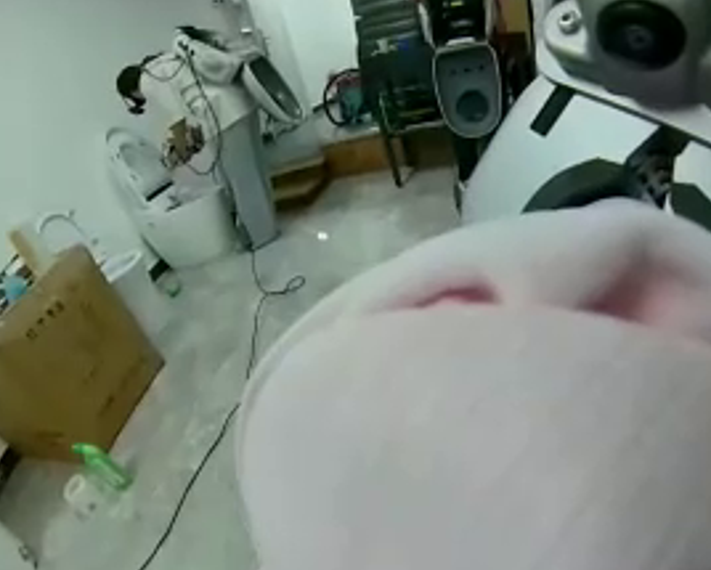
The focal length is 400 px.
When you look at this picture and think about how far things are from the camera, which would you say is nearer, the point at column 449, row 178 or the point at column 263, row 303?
the point at column 263, row 303

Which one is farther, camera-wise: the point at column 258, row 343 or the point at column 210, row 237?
the point at column 210, row 237

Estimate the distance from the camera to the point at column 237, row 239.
9.3 ft

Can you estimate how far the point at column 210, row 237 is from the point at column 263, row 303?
3.1 ft

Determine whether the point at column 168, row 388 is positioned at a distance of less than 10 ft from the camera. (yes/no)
yes

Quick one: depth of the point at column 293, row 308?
6.2 ft

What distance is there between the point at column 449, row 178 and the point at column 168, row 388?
6.8 ft

